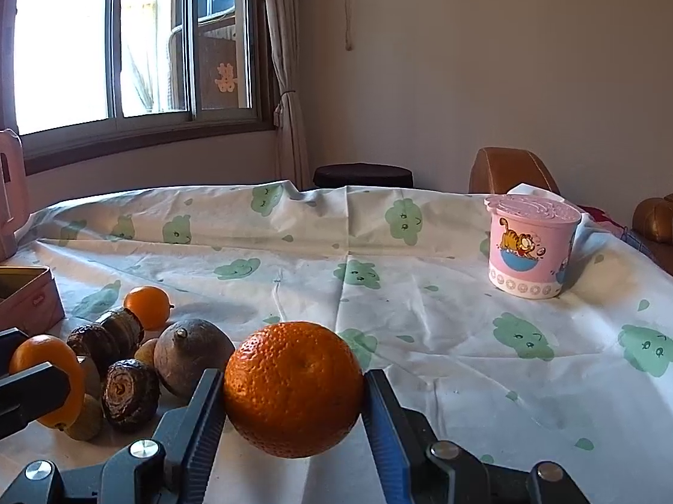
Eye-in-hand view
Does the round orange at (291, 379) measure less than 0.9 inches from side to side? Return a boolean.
false
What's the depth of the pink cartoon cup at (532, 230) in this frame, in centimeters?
27.5
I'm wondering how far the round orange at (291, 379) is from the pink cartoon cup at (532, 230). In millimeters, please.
284
